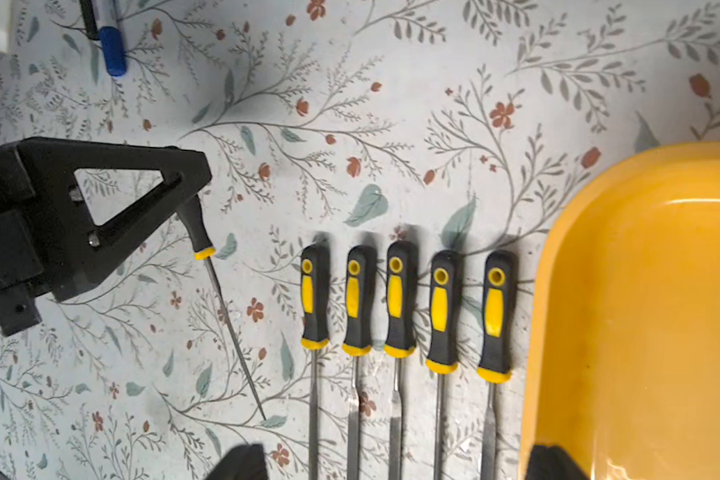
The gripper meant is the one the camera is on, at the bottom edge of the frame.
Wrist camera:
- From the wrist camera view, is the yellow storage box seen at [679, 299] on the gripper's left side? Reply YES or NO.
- NO
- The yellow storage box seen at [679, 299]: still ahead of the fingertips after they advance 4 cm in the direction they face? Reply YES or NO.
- YES
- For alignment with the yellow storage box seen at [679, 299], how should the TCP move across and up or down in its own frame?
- 11.9 cm to the right, then 3.7 cm down
